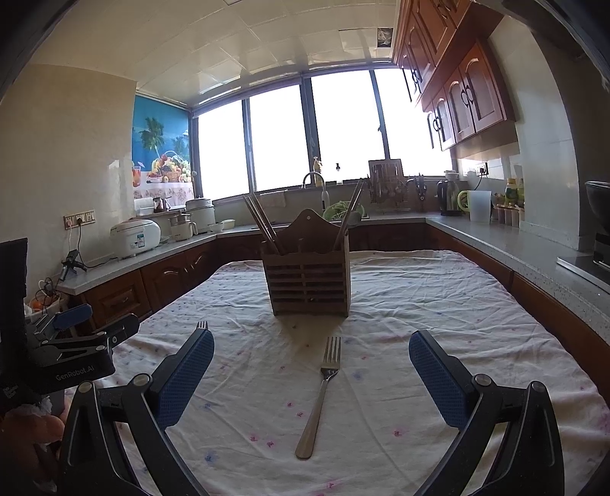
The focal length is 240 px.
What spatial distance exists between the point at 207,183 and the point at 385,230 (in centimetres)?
200.2

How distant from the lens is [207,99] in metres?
1.996

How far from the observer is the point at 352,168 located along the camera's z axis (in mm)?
1969

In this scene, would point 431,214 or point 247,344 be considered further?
point 431,214

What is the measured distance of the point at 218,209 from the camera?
7.245 ft

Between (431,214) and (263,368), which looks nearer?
(263,368)

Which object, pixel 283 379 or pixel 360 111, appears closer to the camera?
pixel 283 379

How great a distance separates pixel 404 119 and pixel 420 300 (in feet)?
6.656

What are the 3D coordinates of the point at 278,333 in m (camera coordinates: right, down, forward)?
(-0.051, 0.116, 0.367)

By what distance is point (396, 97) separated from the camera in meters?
1.694

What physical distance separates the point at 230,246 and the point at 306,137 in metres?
1.241

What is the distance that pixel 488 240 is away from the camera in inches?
22.88

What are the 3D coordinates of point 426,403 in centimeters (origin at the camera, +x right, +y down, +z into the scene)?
(11.9, 14.5, 18.6)

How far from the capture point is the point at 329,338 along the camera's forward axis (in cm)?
31.1

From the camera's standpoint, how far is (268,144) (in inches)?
83.23

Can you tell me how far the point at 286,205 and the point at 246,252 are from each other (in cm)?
63.7

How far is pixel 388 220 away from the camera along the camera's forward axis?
133.5 cm

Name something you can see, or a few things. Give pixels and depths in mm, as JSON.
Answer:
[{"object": "kettle", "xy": [448, 197], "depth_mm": 1243}, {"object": "cloth-covered table", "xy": [419, 290], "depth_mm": 451}, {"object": "wooden utensil holder", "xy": [309, 281], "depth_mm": 402}]
